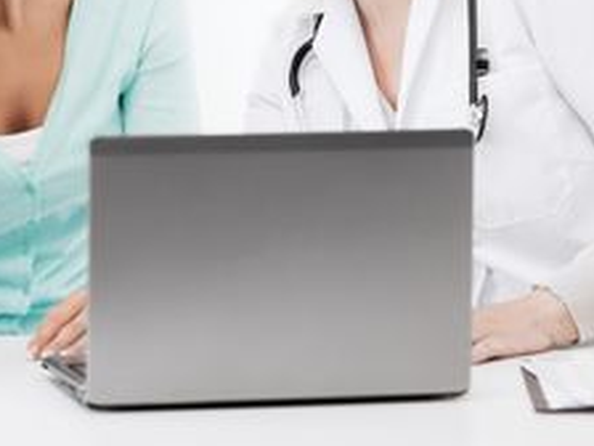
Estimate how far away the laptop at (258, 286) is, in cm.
330.6
